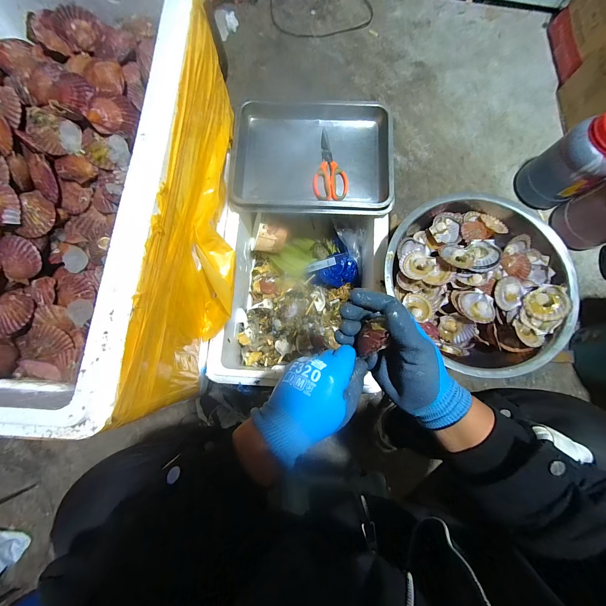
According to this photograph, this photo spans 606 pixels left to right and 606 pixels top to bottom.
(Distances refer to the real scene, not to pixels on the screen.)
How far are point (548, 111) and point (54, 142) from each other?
1.553 metres

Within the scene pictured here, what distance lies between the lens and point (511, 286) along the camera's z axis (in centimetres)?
54.5

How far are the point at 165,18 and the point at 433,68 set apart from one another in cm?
116.0

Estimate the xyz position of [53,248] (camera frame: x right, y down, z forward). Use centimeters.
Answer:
(-43.0, -9.3, 45.8)

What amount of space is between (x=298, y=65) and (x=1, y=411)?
1.369 m

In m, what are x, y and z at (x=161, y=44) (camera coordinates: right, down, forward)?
(-0.194, -0.356, 0.365)

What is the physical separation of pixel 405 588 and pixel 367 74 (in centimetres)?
142.6

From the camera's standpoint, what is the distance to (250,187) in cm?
66.3

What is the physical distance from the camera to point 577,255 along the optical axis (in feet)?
3.029

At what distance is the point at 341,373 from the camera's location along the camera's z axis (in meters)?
0.296

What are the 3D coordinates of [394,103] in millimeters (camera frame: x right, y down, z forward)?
(359, -783, 1041)

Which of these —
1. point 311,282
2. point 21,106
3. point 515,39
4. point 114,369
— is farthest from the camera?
point 515,39

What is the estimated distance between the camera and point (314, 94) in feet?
3.405

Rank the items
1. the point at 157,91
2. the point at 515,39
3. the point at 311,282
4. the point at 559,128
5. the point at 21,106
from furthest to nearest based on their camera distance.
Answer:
the point at 515,39
the point at 559,128
the point at 311,282
the point at 21,106
the point at 157,91

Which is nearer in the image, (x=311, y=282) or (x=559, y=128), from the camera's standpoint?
(x=311, y=282)

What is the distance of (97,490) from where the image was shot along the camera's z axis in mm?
346

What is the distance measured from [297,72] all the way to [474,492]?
54.59 inches

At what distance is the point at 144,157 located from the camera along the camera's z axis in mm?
342

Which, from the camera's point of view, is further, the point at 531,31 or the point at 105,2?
the point at 531,31

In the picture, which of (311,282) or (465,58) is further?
(465,58)

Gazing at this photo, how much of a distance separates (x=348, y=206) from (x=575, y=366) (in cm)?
91.6

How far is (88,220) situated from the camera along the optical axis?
446 millimetres

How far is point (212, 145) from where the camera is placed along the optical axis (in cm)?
50.9
